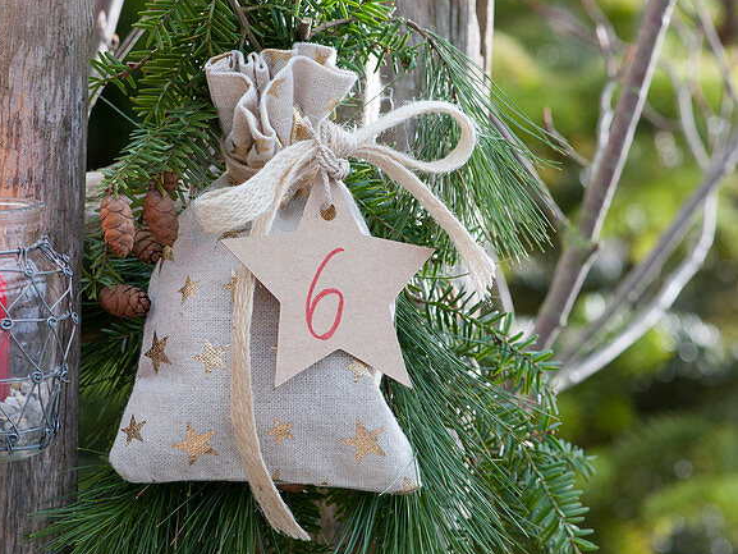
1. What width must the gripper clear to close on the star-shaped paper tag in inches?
Looks like 3.2 inches.
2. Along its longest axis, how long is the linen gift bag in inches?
Maybe 7.1 inches.
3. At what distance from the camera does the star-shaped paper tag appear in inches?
The depth is 32.9 inches.
